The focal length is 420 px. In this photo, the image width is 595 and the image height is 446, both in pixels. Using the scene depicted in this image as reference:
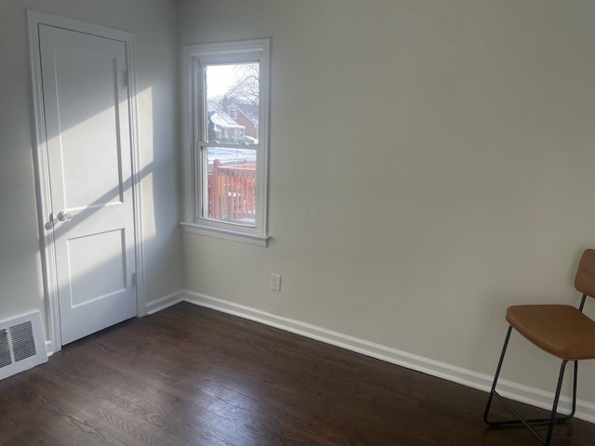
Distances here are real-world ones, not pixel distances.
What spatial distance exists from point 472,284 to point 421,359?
1.95ft

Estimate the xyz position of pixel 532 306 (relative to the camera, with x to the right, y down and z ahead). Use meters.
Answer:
(1.21, 0.43, 2.16)

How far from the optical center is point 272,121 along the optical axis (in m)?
2.99

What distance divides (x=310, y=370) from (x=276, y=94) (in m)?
1.87

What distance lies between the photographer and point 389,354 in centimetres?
278

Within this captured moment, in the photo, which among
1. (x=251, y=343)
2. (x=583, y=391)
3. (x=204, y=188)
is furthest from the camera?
(x=204, y=188)

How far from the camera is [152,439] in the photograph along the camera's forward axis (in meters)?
2.02

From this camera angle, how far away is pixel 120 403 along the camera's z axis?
2270 millimetres

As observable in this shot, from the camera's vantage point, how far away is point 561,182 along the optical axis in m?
2.18

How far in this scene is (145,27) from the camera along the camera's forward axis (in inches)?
121

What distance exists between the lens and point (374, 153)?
8.68ft

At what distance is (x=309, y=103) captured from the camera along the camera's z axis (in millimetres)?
2830

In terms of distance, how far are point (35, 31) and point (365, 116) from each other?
2003 millimetres

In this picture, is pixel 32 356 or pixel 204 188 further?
pixel 204 188

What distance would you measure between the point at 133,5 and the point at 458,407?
3.35 m

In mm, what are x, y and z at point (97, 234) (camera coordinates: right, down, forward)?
(-1408, 82, 2951)

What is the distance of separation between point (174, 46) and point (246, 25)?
69cm

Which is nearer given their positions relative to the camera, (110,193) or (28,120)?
(28,120)

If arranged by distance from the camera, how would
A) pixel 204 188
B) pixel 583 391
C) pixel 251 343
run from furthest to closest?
pixel 204 188 > pixel 251 343 > pixel 583 391

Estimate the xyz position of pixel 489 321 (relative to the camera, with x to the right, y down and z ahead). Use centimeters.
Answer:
(112, 58, 244)

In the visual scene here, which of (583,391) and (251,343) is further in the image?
(251,343)

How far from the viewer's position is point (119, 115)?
117 inches

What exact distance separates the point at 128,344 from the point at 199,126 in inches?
68.6
